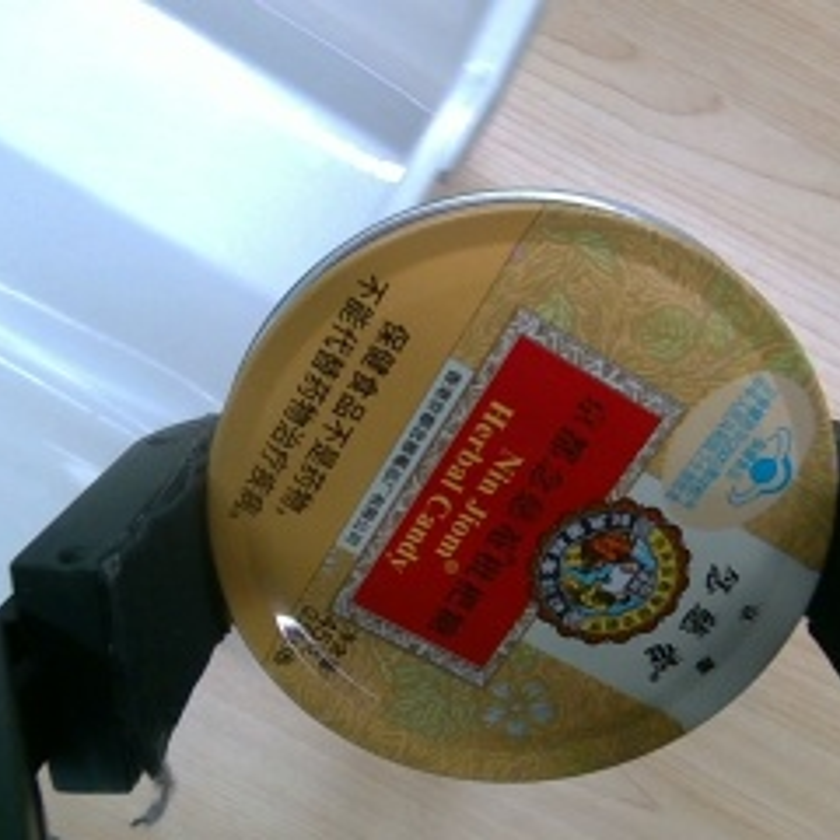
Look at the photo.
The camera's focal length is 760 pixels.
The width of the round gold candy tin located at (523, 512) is 6 cm.
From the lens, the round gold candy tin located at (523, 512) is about 7 cm away.
